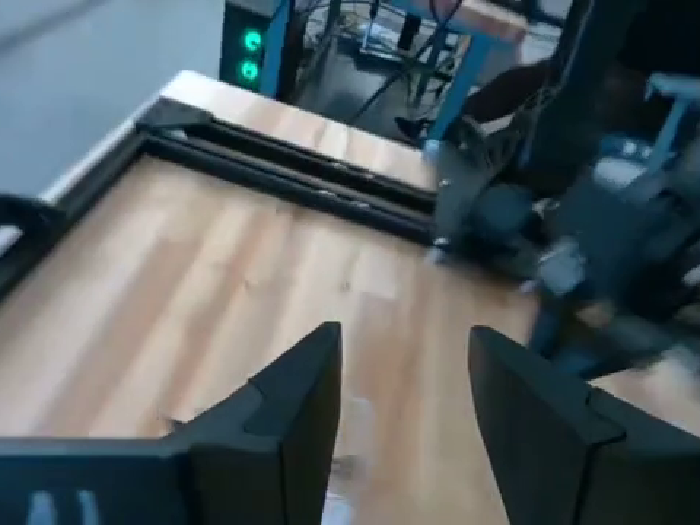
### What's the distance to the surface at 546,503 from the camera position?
Roughly 0.070 m

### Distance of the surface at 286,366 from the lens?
Roughly 0.080 m

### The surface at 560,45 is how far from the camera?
Roughly 0.374 m

